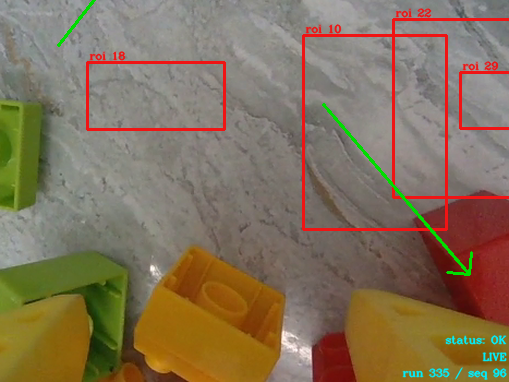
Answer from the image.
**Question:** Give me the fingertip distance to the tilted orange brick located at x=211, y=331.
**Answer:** Approx. 0.6 centimetres

